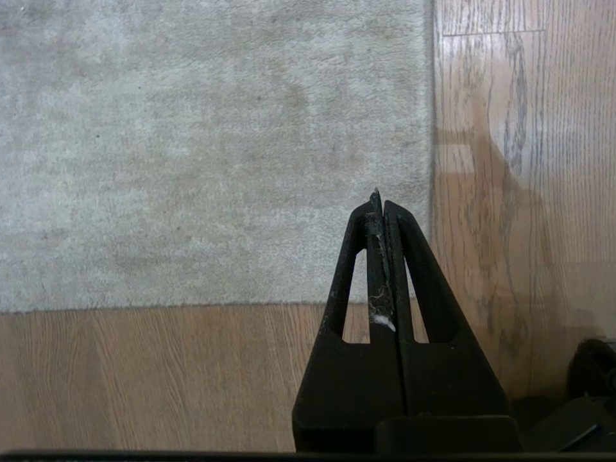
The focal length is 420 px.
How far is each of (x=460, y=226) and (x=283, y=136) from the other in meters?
0.264

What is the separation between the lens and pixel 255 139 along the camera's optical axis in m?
0.547

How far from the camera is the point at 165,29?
1.755 ft

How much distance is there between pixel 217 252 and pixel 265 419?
0.884 feet

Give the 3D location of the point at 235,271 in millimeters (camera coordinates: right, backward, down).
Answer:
(-101, -582, 56)

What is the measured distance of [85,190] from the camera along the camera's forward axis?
58.8cm

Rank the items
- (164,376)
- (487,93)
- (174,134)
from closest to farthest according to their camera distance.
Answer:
1. (487,93)
2. (174,134)
3. (164,376)

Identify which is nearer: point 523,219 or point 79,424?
point 523,219

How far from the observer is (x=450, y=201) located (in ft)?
1.769

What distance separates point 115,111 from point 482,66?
0.476 metres

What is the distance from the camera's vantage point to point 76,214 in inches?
23.50

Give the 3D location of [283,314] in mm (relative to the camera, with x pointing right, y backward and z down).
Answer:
(-34, -593, 119)

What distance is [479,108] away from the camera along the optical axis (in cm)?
51.4

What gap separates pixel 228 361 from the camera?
61.9 cm

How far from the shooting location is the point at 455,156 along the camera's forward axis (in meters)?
0.528

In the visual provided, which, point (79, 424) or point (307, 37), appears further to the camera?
point (79, 424)

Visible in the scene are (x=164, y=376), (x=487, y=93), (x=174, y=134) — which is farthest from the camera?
(x=164, y=376)

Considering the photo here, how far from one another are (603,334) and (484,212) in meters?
0.251

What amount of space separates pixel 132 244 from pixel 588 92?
638mm

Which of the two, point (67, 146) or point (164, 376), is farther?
point (164, 376)

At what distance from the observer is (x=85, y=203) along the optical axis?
0.592 metres

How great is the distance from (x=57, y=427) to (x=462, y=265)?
675 millimetres

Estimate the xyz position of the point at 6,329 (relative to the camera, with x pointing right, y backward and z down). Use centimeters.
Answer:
(-45.2, -65.5, 14.9)
